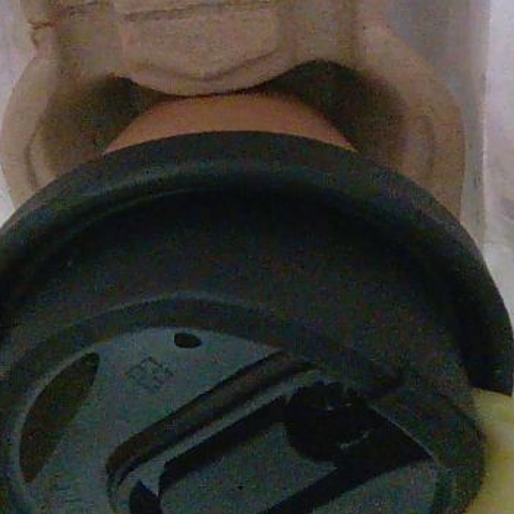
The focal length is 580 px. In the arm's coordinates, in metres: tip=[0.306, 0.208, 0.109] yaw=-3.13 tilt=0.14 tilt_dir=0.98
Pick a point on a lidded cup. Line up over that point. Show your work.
Lidded cup: pixel (237, 298)
Spot straight below the gripper: (228, 415)
Gap right in the image ≈ 0.001 m
Gap up in the image ≈ 0.035 m
Image right, in the arm's axes = (cos(yaw), sin(yaw)) = (cos(-3.13), sin(-3.13)) = (-1.000, -0.012)
Image up, in the arm's axes = (-sin(yaw), cos(yaw)) = (0.012, -1.000)
Move = gap right × image right + gap up × image up = 0.001 × (-1.000, -0.012) + 0.035 × (0.012, -1.000) = (-0.001, -0.035) m
Goal = tip + move = (0.306, 0.208) + (-0.001, -0.035) = (0.305, 0.173) m
Length of the move = √((-0.001)² + (-0.035)²) = 0.035 m
Lined up before moving (within 0.02 m)? 0.035 ≥ 0.02, so no
